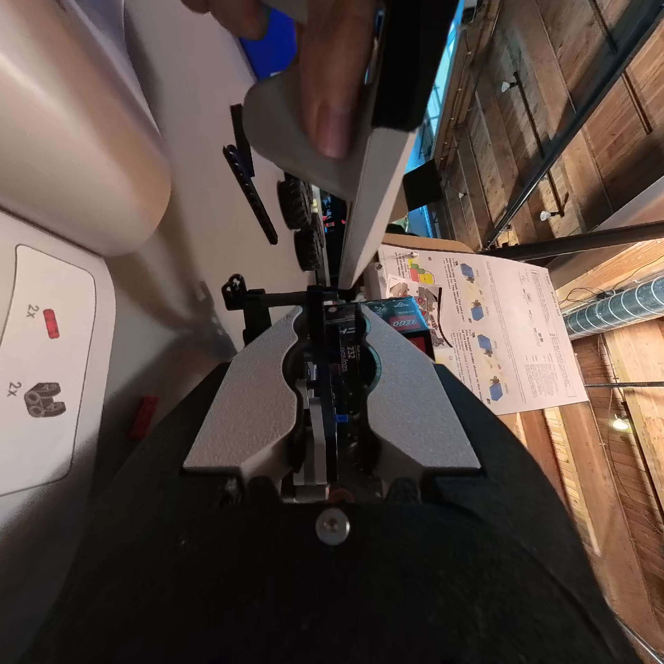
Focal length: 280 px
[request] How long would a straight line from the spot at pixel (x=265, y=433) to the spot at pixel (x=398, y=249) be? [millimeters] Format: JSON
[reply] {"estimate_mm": 442}
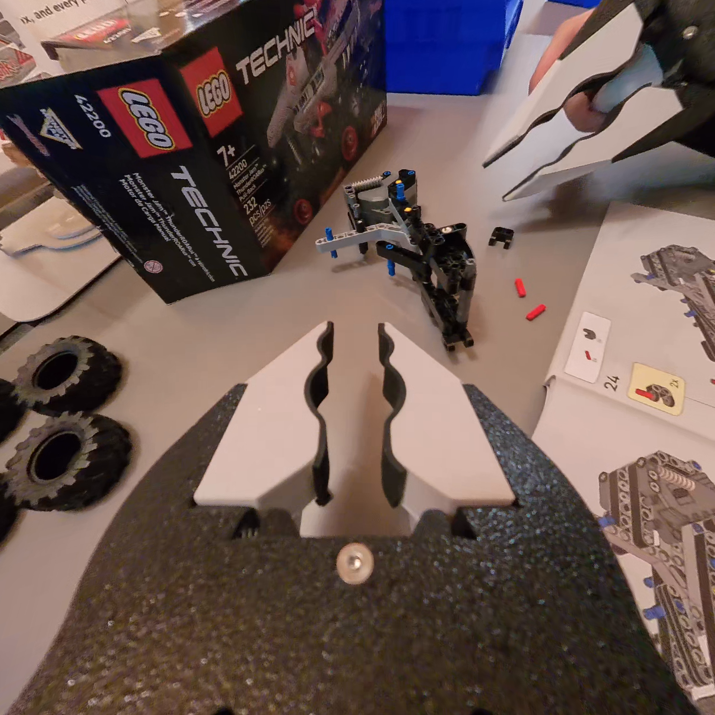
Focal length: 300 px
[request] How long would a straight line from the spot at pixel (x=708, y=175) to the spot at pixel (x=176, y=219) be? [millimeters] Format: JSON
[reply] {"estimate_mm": 433}
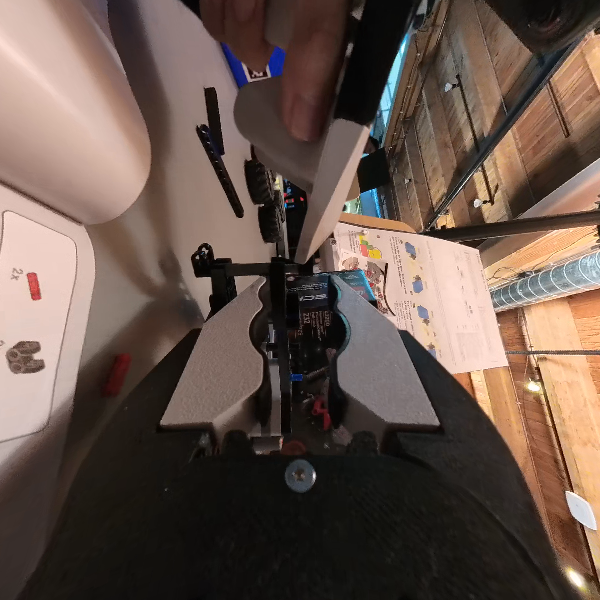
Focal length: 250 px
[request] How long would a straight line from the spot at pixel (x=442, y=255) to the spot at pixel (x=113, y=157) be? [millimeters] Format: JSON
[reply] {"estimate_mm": 596}
